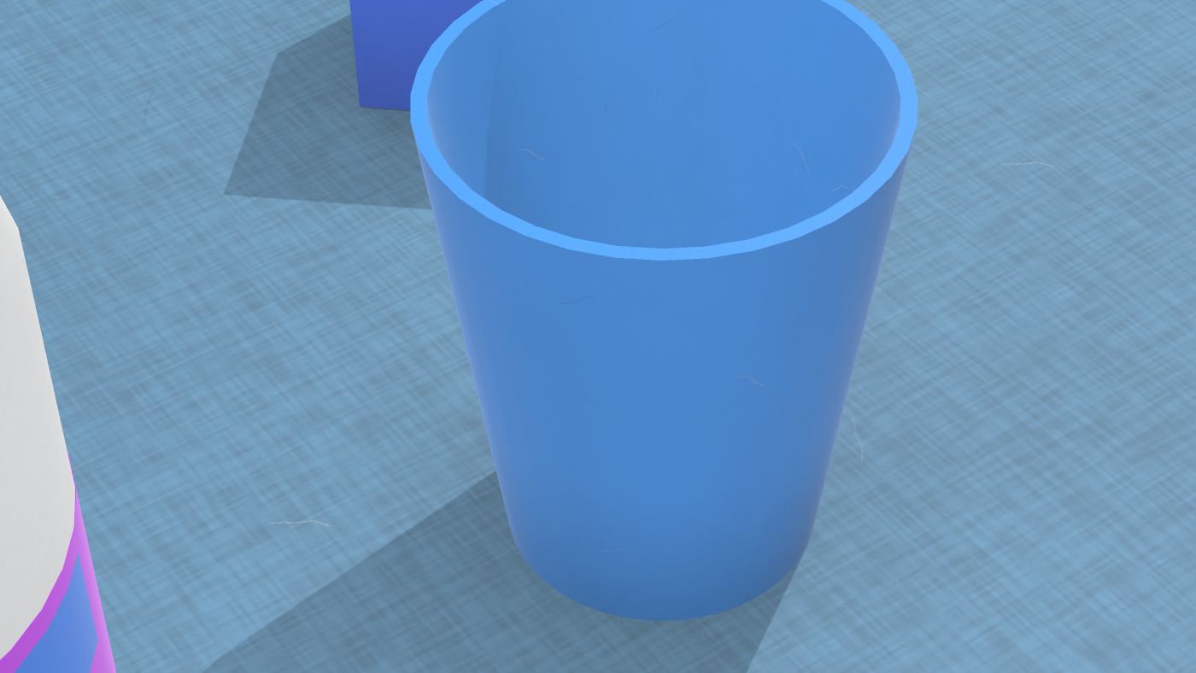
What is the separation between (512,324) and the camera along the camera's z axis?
0.43m

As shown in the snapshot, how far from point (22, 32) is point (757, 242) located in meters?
0.29

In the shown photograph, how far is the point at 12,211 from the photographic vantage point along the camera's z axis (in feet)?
1.92

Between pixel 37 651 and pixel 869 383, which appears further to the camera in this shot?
pixel 869 383

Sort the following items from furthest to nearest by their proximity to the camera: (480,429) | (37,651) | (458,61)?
(480,429) → (458,61) → (37,651)

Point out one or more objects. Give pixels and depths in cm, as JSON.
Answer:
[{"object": "cup", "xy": [663, 354], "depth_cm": 42.6}]

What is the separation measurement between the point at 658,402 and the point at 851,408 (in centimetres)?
10.4

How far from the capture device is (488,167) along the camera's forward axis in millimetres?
475

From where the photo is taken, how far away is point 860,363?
1.776 ft

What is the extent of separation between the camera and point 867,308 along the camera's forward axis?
1.492 ft

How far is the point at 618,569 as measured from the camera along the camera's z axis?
476mm

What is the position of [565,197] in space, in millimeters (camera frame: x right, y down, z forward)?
(-7, -27, 495)

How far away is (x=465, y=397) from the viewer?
53.5cm

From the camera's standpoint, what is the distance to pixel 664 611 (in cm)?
48.5

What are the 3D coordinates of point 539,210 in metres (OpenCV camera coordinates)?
(-0.012, -0.025, 0.492)

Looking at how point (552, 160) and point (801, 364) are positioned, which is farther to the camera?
point (552, 160)

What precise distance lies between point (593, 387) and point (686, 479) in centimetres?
2.9
